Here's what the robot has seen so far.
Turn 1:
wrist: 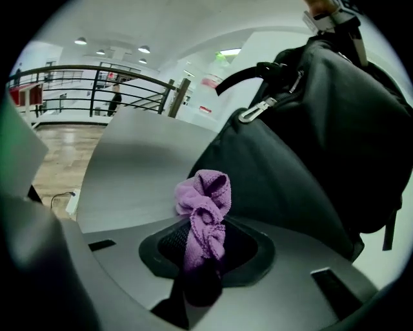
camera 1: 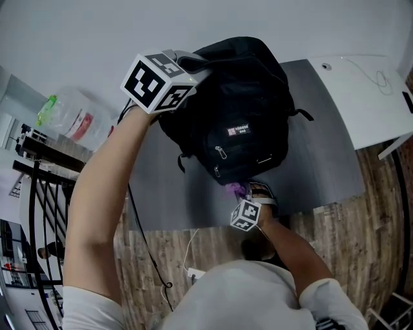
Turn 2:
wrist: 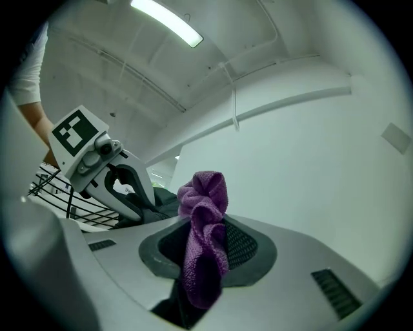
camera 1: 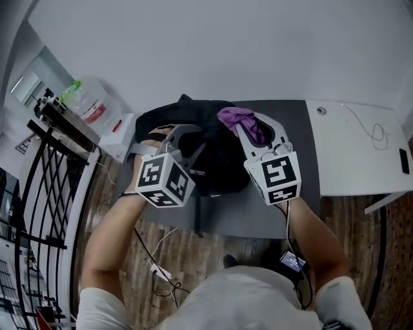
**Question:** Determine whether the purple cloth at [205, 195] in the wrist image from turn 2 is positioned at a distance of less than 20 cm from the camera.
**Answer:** Yes

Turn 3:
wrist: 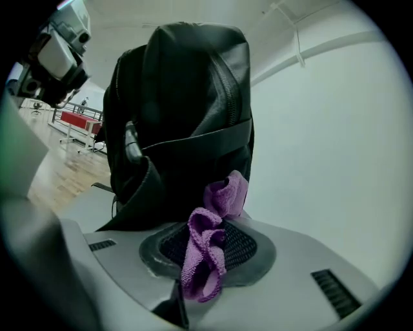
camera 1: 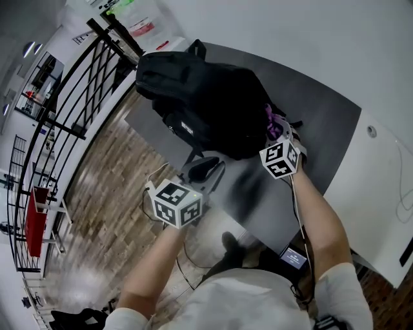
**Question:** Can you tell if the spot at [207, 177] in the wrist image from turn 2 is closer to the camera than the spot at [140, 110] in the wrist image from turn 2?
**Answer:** Yes

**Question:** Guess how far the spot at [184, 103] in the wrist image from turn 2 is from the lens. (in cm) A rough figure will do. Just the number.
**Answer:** 215

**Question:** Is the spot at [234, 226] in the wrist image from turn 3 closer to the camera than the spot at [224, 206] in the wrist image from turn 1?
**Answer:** Yes

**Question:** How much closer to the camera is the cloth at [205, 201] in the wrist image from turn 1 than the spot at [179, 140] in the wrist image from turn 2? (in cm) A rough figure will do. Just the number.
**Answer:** 160

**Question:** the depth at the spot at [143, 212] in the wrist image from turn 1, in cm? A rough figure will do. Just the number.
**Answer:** 11

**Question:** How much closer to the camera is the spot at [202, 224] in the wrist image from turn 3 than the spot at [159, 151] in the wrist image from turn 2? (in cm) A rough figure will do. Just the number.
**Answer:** 223

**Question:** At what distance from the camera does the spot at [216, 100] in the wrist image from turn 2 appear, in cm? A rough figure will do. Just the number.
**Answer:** 146

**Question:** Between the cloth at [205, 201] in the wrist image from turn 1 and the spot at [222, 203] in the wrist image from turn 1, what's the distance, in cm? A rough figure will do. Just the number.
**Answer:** 2

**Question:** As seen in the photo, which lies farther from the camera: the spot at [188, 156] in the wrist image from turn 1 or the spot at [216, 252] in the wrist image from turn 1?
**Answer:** spot at [188, 156] in the wrist image from turn 1

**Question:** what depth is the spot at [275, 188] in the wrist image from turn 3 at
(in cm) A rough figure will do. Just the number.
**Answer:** 47

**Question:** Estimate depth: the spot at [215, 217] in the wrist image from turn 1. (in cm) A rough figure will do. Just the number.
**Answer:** 9

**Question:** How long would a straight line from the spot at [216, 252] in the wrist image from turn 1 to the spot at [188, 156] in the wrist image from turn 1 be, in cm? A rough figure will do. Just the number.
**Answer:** 26

